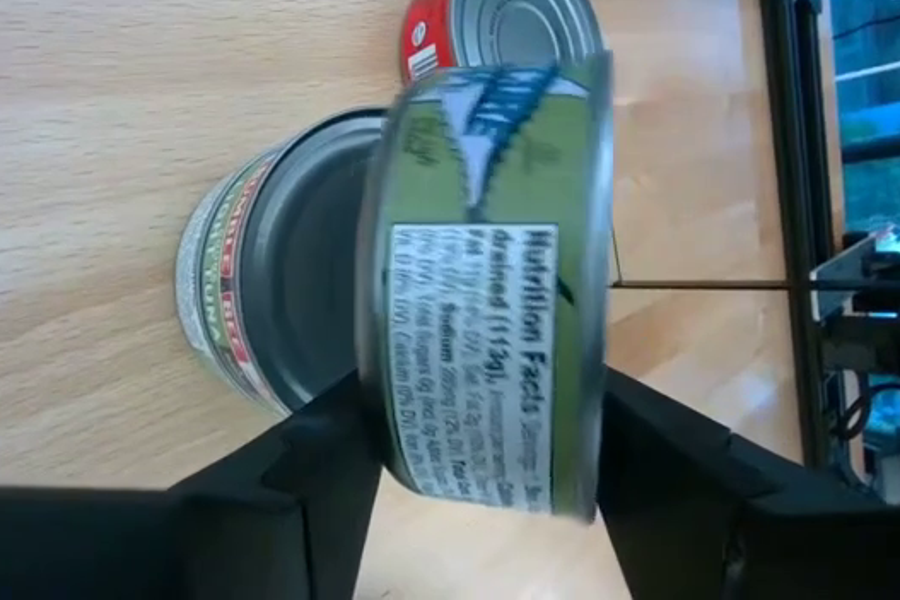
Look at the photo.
**Is the green-labelled silver tin @ <494, 291> within a radius of 50 mm around the gripper fingertips?**
Yep

